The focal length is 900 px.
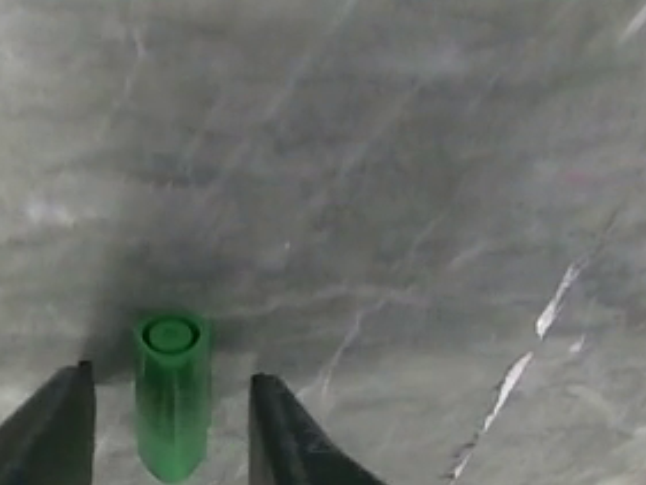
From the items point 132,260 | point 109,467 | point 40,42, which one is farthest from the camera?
point 109,467

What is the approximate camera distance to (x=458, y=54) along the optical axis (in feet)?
0.41

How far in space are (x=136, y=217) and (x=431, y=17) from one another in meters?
0.05

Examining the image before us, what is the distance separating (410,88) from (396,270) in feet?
0.11

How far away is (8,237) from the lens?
0.428 ft

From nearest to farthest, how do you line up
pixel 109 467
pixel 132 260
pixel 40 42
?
pixel 40 42
pixel 132 260
pixel 109 467

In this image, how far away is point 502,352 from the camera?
0.531 ft

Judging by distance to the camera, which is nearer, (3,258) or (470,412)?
(3,258)

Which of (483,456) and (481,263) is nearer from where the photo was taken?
(481,263)

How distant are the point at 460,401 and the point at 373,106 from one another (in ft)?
0.22

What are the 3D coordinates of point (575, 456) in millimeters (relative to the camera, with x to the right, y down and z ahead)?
(50, 43, 184)

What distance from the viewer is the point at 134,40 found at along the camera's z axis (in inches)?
4.53

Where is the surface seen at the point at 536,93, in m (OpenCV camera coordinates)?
(0.029, -0.021, 0.130)

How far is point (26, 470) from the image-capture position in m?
0.09

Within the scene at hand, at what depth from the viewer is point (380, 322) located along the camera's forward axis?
0.502 feet

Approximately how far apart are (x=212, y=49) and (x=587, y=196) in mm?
62

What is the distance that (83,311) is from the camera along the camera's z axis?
14.2 centimetres

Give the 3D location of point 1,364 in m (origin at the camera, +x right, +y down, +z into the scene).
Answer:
(-0.054, 0.021, 0.146)

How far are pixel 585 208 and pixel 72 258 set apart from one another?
0.259 feet

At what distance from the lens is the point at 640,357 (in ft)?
0.55

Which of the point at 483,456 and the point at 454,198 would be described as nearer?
the point at 454,198

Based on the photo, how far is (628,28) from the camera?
0.414 ft

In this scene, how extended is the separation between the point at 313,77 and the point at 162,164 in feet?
0.08
